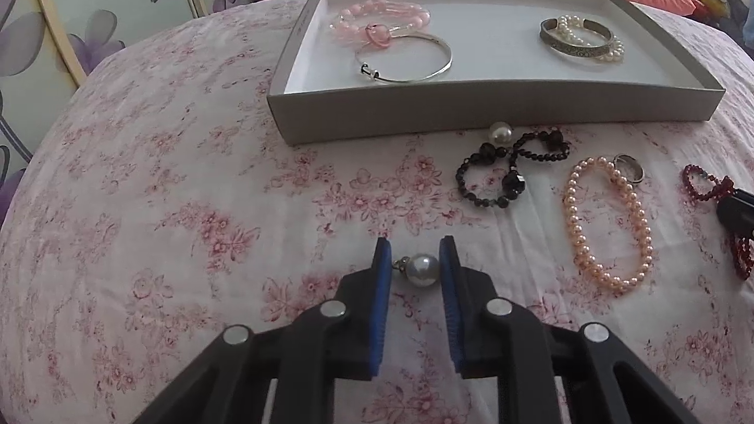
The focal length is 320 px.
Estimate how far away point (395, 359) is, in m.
0.10
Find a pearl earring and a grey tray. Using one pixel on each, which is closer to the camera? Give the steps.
Pearl earring: pixel (421, 271), depth ~ 11.7 cm
Grey tray: pixel (495, 114), depth ~ 16.2 cm
Depths: 11.7 < 16.2
Closer: pearl earring
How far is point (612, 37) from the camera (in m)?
0.22
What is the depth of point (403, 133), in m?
0.17
